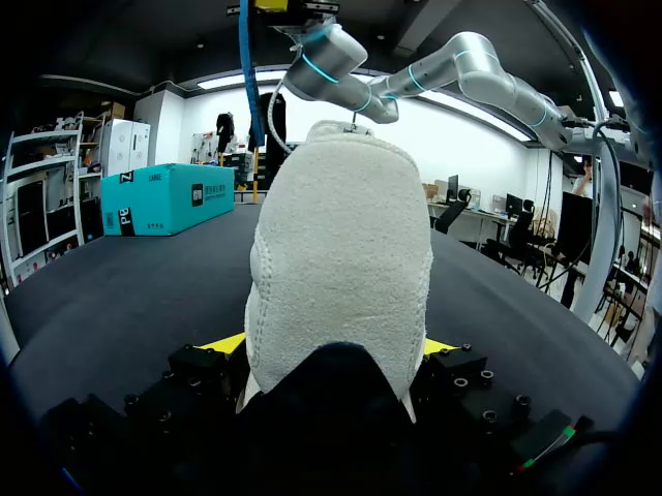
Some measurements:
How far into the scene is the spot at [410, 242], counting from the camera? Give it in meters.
0.064 meters
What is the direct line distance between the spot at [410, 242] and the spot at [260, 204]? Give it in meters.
0.947 meters
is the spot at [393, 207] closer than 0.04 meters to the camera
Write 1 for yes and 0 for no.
0
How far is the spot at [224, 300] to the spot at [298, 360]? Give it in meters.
0.157 meters
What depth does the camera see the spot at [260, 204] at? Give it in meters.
0.924 meters
